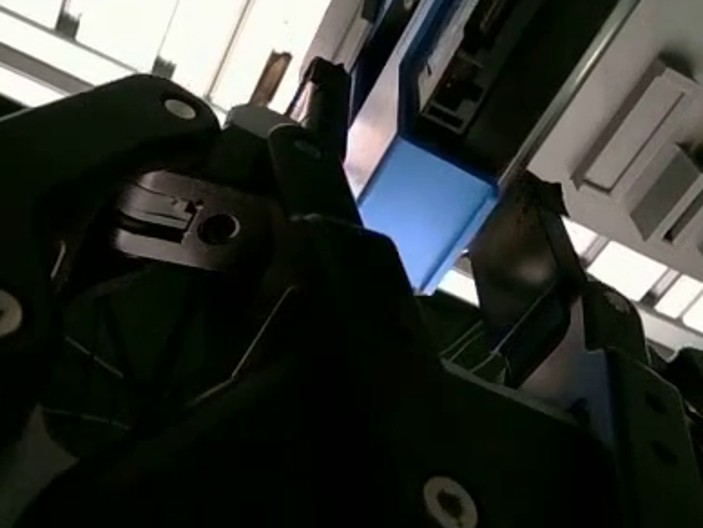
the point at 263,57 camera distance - 27.6 centimetres
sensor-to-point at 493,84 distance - 11.9 centimetres
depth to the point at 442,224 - 13.0 centimetres
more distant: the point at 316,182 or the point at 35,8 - The point at 35,8
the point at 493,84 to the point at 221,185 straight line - 5.0 centimetres
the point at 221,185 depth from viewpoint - 10.2 centimetres
